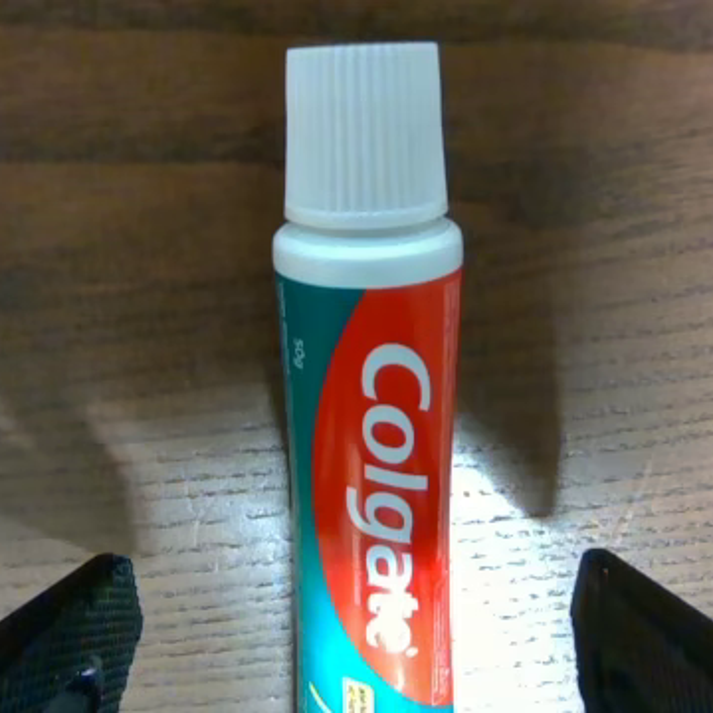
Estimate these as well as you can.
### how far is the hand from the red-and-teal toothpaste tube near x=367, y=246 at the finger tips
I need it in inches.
2.1

